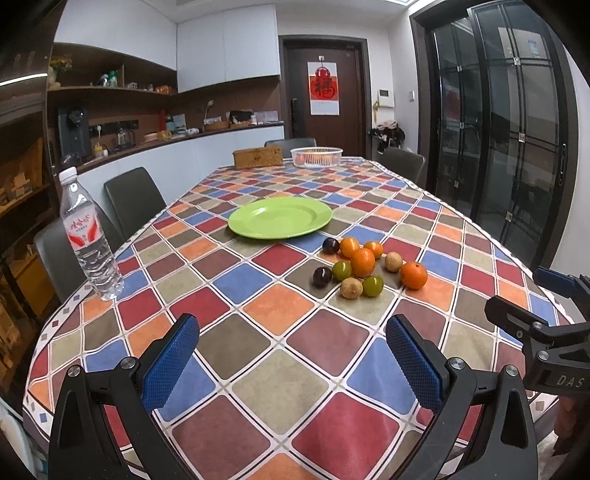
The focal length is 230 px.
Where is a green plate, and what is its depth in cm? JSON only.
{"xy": [281, 217], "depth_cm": 49.9}
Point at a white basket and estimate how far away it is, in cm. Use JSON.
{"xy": [310, 157], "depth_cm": 100.1}
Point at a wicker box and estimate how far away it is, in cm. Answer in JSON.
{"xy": [265, 156], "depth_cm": 108.2}
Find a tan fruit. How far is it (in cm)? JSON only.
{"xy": [351, 289], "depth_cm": 26.5}
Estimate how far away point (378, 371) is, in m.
0.185
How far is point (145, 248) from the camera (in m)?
0.435
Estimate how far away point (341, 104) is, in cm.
217.8
